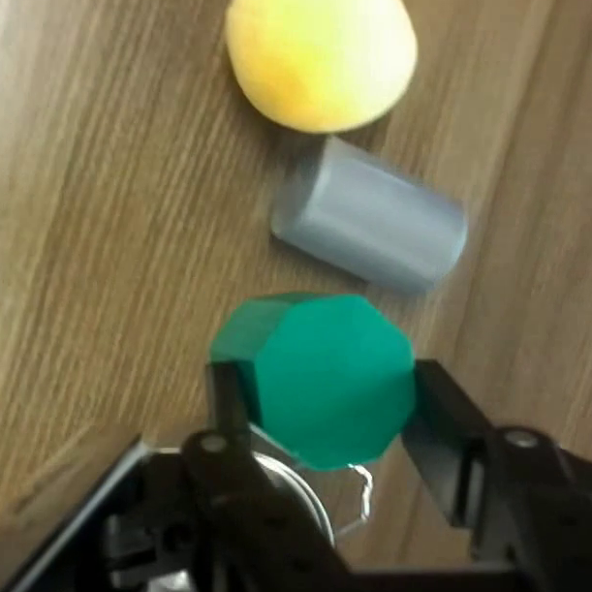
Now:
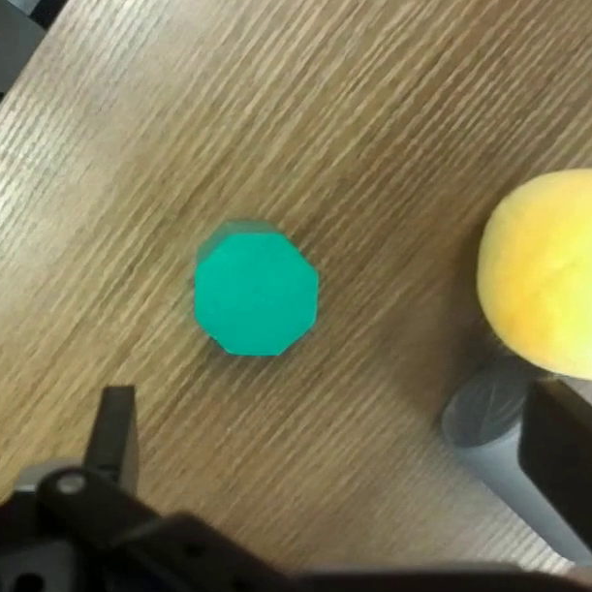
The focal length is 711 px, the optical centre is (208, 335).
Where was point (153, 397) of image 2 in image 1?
[20, 306]
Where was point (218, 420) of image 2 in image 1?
[86, 305]
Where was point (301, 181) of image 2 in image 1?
[69, 65]
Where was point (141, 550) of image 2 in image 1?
on the gripper
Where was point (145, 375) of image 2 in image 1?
[4, 288]
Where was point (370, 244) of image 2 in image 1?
[150, 99]
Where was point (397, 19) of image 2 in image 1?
out of view
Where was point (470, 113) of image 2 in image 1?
out of view
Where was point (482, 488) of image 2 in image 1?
[335, 279]
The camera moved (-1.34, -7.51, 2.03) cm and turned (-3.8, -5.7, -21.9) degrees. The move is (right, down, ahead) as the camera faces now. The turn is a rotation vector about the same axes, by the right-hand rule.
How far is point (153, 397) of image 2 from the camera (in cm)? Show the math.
Same point in image 1: (20, 306)
Lens distortion: small
With the camera's turn undone = (20, 306) rotated by (3.8, 5.7, 21.9) degrees = (124, 207)
Parallax in y = 207 - 397 = -190 px
Pixels from centre = 207 - 335 = -128 px
Depth = (focal length × move down - pixels from centre × move ahead) / parallax = (711 × (-7.51) - (-128) × 2.03) / (-190) = (-5339.61 - (-259.84)) / (-190) = -5079.77 / (-190) = 26.7 cm
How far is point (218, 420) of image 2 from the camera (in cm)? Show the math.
Same point in image 1: (86, 305)
Lens distortion: small
With the camera's turn undone = (86, 305) rotated by (3.8, 5.7, 21.9) degrees = (184, 229)
Parallax in y = 229 - 420 = -191 px
Pixels from centre = 229 - 335 = -106 px
Depth = (focal length × move down - pixels from centre × move ahead) / parallax = (711 × (-7.51) - (-106) × 2.03) / (-191) = (-5339.61 - (-215.18)) / (-191) = -5124.43 / (-191) = 26.8 cm
